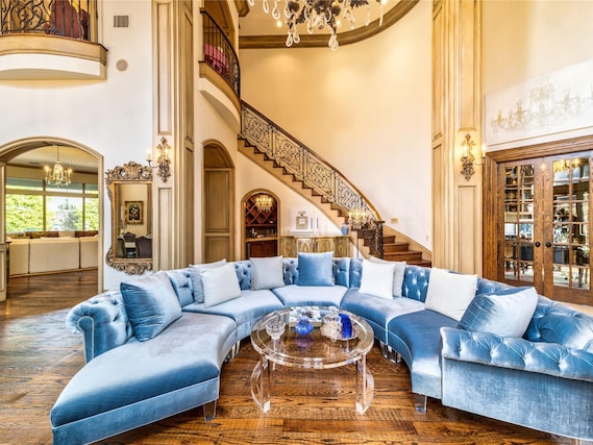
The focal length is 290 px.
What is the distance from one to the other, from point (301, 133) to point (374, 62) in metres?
2.81

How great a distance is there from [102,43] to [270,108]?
5012mm

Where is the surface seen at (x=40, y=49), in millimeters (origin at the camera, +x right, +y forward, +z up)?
(-3815, 4281, 2579)

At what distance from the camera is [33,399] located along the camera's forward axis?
7.61ft

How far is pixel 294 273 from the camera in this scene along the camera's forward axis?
413 cm

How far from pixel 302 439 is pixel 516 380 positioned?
1.42 metres

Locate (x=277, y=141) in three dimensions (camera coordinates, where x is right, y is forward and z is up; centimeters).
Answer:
(-52, 791, 226)

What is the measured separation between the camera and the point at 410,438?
74.6 inches

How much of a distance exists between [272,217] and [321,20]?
566 centimetres

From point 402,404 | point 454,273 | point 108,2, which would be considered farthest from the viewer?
point 108,2

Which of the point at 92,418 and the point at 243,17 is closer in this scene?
the point at 92,418

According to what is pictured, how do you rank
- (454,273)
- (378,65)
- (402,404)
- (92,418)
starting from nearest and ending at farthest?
(92,418)
(402,404)
(454,273)
(378,65)

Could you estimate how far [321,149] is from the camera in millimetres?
8702

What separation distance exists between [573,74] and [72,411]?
6833 millimetres

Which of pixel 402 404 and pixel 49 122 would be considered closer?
pixel 402 404

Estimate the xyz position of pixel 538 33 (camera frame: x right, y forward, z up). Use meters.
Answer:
(3.93, 4.59, 3.07)

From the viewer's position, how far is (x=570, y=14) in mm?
4282

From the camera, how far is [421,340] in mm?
2288

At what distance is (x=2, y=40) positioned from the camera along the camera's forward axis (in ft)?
14.2

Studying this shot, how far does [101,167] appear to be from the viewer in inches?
181

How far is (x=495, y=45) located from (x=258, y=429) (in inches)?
260

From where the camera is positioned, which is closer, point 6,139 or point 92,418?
point 92,418

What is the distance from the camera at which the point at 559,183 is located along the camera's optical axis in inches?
179
